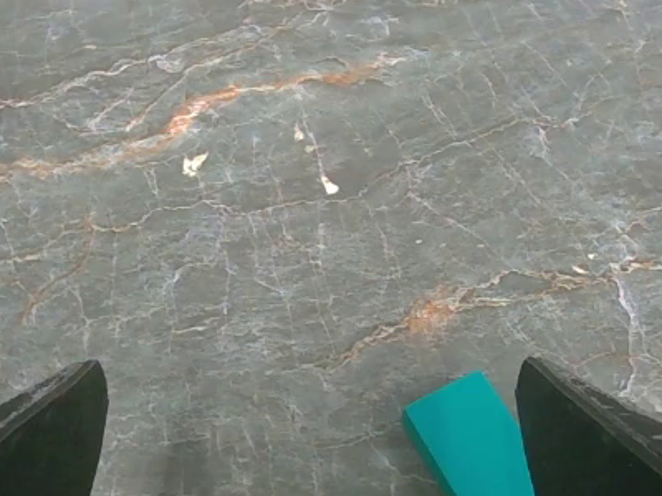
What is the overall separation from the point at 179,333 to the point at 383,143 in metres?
0.097

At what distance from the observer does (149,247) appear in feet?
0.759

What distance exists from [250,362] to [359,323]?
3.5 cm

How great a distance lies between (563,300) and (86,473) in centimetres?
15.1

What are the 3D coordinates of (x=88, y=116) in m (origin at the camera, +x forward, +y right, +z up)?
(0.258, -0.087, 0.047)

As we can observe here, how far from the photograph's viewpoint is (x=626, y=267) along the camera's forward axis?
230 millimetres

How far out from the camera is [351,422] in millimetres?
203

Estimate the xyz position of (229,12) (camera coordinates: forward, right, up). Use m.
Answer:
(0.284, -0.040, 0.092)

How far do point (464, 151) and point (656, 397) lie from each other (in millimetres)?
101

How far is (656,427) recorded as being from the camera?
0.107 m

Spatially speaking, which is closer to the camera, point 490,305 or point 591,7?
point 490,305

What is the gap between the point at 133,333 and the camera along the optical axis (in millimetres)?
216

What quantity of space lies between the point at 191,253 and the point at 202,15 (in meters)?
0.106

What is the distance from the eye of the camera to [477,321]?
0.220m

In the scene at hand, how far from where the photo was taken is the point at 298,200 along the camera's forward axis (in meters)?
0.241

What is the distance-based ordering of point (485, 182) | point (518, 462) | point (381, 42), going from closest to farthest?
point (518, 462) → point (485, 182) → point (381, 42)

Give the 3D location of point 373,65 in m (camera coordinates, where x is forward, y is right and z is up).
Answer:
(0.271, 0.015, 0.068)

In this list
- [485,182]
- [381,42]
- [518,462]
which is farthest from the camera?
[381,42]

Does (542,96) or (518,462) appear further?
(542,96)

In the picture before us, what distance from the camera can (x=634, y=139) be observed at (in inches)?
10.05

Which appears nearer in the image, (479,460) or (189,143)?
(479,460)

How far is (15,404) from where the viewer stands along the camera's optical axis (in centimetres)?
11.7

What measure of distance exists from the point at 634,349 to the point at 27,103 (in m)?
0.223
